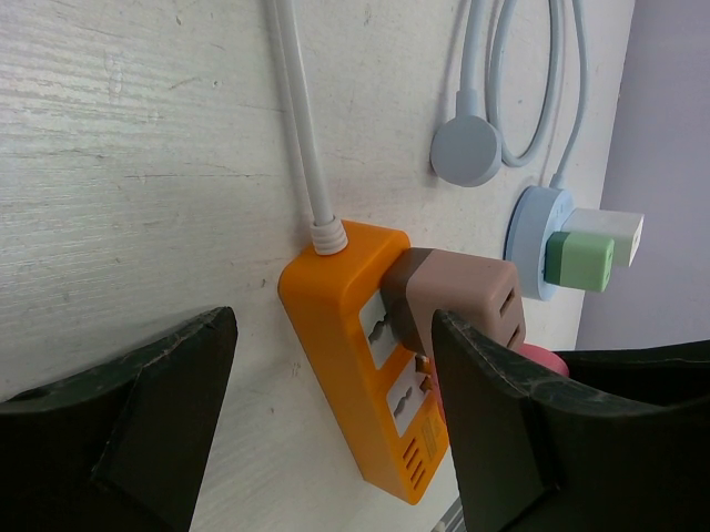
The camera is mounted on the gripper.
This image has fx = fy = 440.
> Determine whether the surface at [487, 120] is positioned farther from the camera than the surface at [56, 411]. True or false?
true
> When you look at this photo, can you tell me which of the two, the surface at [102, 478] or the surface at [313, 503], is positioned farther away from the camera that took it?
surface at [313, 503]
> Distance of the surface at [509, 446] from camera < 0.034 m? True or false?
false
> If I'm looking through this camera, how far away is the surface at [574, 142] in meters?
0.400
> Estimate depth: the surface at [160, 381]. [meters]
0.094
